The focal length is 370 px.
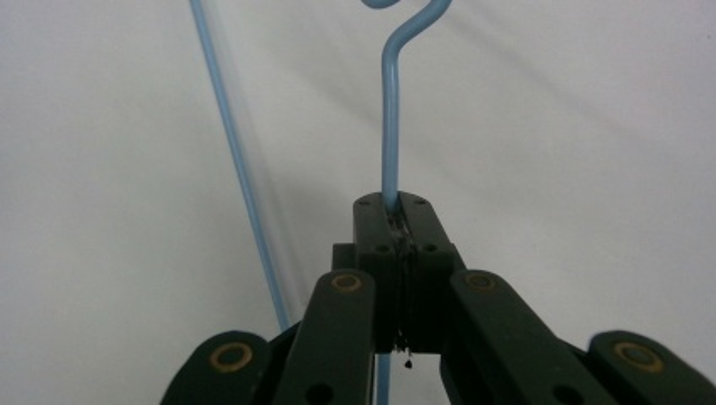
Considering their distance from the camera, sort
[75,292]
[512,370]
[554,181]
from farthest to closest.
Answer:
[75,292]
[554,181]
[512,370]

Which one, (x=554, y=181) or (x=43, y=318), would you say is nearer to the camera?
(x=554, y=181)

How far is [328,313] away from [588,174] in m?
0.15

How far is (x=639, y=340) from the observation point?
0.06m

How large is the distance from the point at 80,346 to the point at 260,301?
99 millimetres

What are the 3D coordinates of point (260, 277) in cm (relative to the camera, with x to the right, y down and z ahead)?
(-4.7, 3.7, 17.8)

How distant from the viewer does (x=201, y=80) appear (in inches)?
6.83

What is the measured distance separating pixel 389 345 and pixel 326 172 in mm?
104

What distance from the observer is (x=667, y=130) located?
159mm

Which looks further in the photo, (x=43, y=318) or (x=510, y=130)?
(x=43, y=318)

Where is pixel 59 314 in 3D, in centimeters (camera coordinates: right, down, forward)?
(-15.2, 5.8, 18.7)

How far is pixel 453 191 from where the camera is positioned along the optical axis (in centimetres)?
16.8

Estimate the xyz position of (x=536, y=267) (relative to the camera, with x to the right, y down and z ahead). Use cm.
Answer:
(8.2, 3.0, 16.7)

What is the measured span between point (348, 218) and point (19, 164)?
0.550ft

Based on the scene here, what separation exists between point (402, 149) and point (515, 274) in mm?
77

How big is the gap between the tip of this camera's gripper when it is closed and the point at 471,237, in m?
0.07

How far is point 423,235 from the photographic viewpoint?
0.282 ft

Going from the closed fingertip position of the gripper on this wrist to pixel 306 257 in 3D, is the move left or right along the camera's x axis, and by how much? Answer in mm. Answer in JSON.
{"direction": "left", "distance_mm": 33}

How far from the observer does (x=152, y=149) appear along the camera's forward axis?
177 mm

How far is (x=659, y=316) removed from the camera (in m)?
0.16

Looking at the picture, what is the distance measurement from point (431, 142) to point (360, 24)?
0.06 metres

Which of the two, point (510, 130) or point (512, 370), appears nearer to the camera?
point (512, 370)

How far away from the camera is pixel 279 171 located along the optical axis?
0.17 metres

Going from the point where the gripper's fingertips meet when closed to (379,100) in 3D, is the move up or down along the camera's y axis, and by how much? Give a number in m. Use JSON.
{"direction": "up", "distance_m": 0.053}

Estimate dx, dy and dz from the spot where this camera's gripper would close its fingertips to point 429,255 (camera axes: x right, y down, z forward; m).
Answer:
(0.007, 0.005, -0.034)

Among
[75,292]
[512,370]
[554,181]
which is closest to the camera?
[512,370]

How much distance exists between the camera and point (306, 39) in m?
0.17
